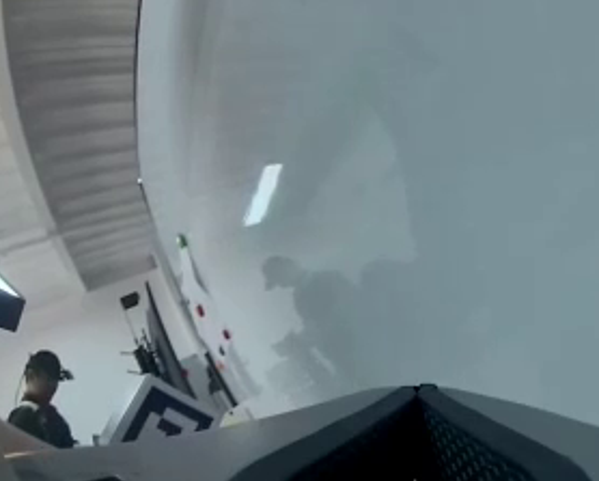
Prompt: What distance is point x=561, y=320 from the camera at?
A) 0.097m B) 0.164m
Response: A)

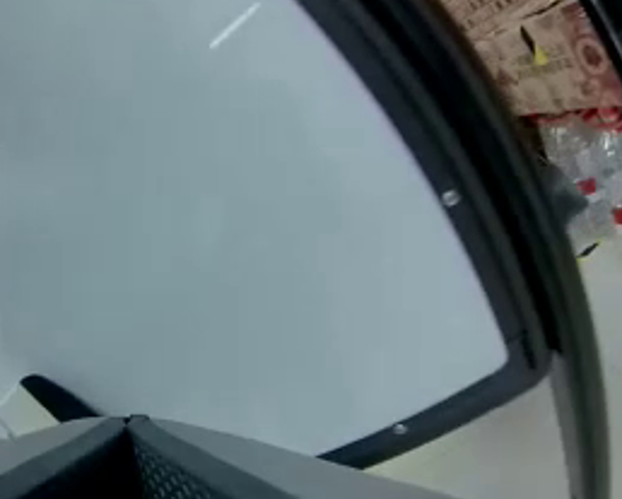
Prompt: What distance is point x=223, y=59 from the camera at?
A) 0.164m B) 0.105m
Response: A)

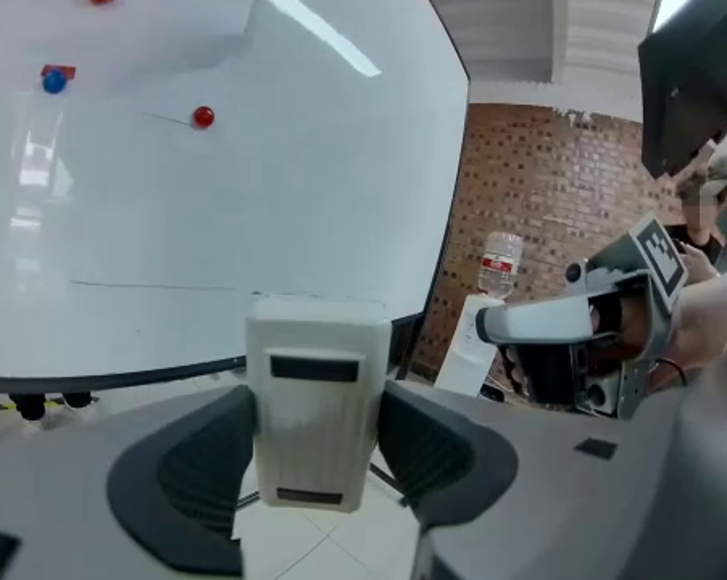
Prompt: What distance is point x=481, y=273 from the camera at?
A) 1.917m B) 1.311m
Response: A)

